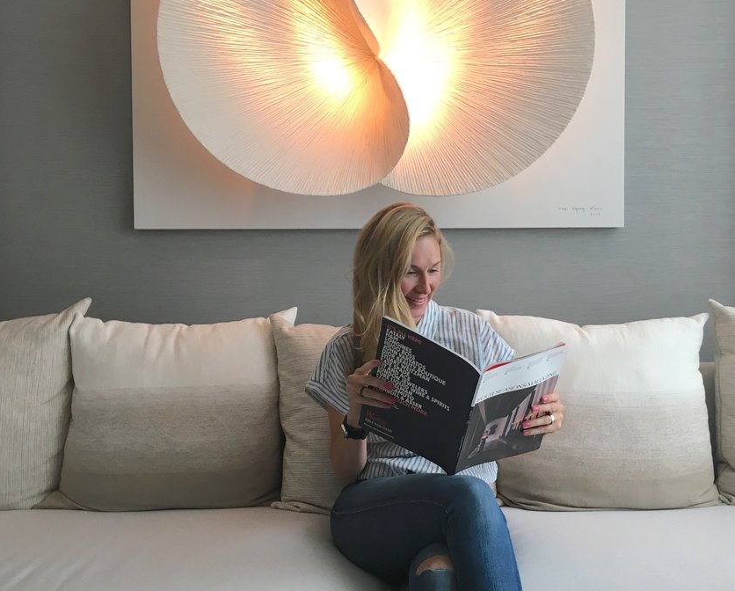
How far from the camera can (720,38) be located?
238 centimetres

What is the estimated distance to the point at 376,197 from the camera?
7.76ft

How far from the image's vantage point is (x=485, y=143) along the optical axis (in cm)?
225

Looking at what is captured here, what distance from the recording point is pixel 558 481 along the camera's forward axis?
6.31 ft

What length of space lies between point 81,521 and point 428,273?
39.0 inches

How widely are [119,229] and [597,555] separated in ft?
5.29

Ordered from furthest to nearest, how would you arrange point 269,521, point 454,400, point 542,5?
1. point 542,5
2. point 269,521
3. point 454,400

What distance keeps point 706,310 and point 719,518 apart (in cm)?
82

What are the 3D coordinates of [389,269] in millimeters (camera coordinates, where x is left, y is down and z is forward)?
(-47, -54, 1673)

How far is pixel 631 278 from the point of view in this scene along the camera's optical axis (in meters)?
2.43

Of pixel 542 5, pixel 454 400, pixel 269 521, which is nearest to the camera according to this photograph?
pixel 454 400

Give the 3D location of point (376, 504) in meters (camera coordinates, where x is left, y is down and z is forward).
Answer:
(-0.02, 0.42, 1.61)

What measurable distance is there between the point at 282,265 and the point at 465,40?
839 mm

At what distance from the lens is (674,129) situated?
2393 millimetres

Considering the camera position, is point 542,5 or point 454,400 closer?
point 454,400

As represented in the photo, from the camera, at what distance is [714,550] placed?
64.8 inches

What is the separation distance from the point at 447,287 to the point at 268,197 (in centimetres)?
60

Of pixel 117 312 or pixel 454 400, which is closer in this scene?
pixel 454 400

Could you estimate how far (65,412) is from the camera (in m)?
2.05

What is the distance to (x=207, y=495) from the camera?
77.1 inches

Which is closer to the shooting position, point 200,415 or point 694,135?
point 200,415

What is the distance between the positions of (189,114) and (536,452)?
50.6 inches

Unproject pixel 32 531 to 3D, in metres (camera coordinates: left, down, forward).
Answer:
(0.74, 0.52, 1.80)
